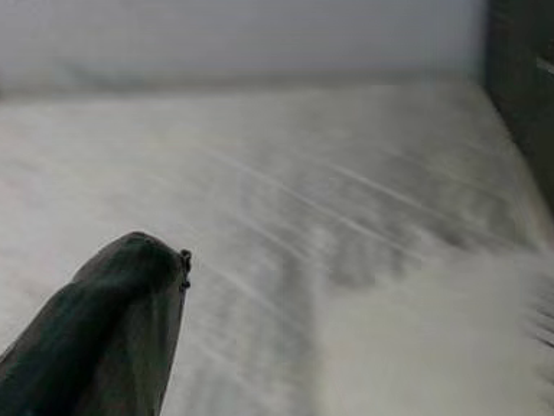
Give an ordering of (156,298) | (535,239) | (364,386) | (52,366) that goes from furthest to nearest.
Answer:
(535,239)
(364,386)
(156,298)
(52,366)

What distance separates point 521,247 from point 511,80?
332 millimetres

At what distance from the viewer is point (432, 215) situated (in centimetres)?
79.1

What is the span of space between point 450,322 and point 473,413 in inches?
3.49

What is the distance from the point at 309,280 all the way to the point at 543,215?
32.3 cm

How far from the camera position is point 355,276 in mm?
708

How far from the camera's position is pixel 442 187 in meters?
0.842

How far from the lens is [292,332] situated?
2.114 ft

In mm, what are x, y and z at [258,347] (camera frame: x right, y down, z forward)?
(-19, 150, 632)

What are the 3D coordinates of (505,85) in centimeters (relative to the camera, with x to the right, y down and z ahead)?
(37.4, -19.9, 94.5)

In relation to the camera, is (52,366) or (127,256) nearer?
(52,366)

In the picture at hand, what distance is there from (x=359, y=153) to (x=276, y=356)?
16.97 inches

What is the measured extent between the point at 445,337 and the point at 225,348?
0.308 meters

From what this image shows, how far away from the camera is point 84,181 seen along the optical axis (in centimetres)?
97.9

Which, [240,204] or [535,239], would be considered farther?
[240,204]

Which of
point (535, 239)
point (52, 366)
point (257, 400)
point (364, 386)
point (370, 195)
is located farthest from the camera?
point (370, 195)

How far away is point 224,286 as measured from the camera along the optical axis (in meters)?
0.723

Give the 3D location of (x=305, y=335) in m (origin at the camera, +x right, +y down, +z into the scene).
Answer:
(0.031, 0.140, 0.638)

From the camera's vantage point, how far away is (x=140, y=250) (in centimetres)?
9.3

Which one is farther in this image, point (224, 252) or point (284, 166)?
point (284, 166)

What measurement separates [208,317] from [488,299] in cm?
35.5

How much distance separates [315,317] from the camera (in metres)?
0.659

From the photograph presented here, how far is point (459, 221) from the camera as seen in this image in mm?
770
